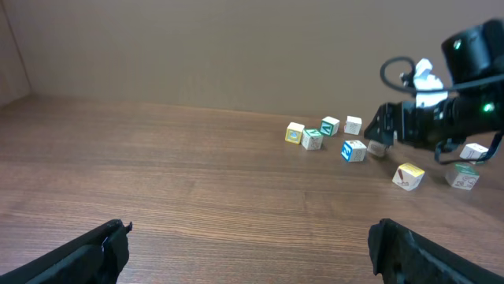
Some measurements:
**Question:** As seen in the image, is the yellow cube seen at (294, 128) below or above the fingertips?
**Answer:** Above.

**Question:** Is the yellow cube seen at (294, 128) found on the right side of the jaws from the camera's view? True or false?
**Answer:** True.

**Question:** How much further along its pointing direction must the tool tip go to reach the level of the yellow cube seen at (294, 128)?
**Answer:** About 40.0 centimetres.

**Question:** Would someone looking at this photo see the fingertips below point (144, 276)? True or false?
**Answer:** False.

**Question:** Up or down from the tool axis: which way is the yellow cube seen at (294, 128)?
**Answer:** Down.

